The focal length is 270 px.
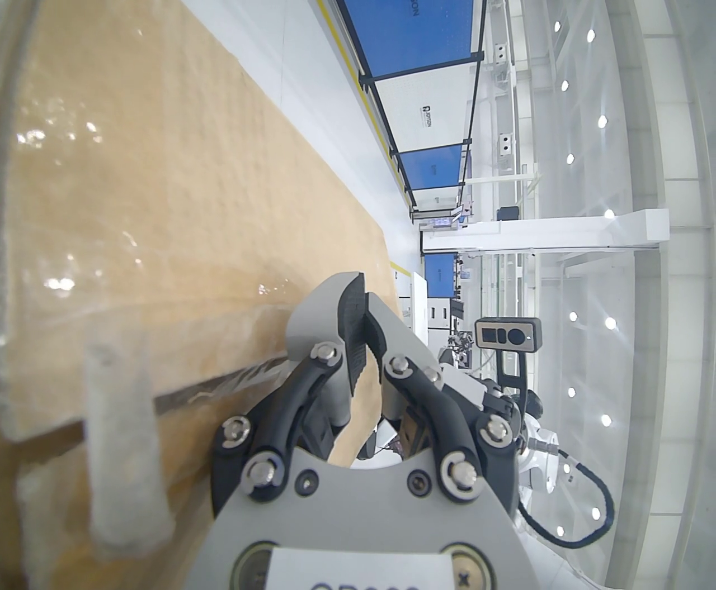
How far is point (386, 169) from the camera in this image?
3.62 m

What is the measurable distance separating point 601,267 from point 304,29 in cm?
920.2

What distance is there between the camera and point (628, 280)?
259.87 inches

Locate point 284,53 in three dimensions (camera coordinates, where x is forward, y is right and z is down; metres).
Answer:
(1.361, -0.438, -1.292)

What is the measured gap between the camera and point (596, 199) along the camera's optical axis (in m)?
6.94

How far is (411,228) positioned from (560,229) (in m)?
3.81

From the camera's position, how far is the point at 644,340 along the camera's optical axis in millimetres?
6217

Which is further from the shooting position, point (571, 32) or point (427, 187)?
point (571, 32)

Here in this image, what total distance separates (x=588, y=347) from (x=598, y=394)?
1.37 m

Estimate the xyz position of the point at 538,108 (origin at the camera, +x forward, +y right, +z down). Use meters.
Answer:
(7.335, 4.960, -5.378)

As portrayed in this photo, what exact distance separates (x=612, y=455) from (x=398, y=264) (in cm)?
792.6

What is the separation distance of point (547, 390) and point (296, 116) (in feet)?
32.66

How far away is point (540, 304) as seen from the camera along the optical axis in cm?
843.0

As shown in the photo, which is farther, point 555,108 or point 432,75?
point 555,108

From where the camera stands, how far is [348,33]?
2043mm

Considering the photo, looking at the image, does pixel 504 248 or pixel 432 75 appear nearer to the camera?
pixel 432 75

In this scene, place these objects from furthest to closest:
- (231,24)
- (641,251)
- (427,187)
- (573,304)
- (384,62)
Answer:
1. (573,304)
2. (641,251)
3. (427,187)
4. (384,62)
5. (231,24)

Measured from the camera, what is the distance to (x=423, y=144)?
3525mm

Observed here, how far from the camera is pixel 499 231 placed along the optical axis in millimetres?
6925

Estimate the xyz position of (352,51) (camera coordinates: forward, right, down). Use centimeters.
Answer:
(220.6, -12.3, -210.2)

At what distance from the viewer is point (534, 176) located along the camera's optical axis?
23.748 feet

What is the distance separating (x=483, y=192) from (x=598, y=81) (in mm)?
3963

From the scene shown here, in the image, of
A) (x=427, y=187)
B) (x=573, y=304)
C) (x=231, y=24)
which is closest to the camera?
(x=231, y=24)
